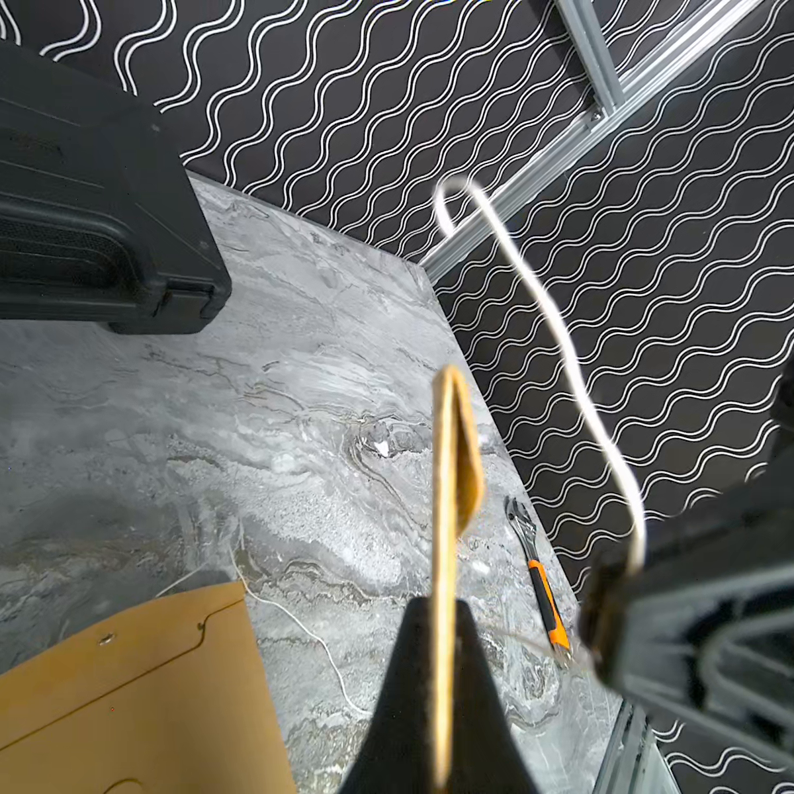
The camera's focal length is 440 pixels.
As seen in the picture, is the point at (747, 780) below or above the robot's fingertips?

Below.

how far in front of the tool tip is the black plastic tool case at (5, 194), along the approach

19.0 cm forward.

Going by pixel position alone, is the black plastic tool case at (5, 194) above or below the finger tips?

Above.

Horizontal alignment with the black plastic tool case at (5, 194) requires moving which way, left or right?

Left!

